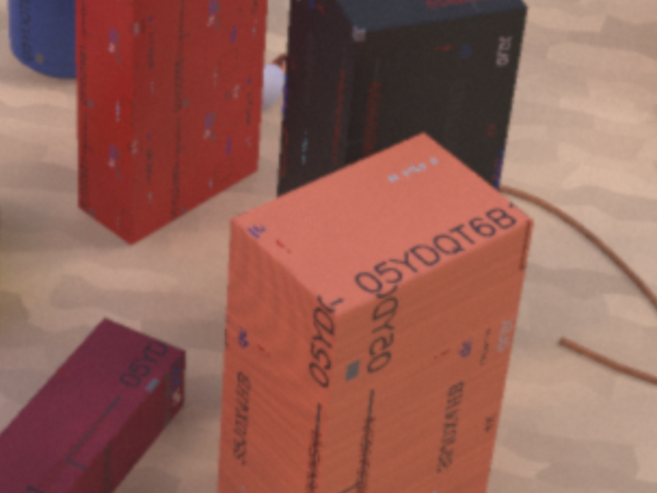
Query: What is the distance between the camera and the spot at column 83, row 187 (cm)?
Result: 99.0
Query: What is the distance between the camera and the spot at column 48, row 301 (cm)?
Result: 94.9
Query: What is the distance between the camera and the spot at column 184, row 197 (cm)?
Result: 99.7
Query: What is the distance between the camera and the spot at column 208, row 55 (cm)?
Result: 95.1
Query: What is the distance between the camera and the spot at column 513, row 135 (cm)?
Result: 107.5
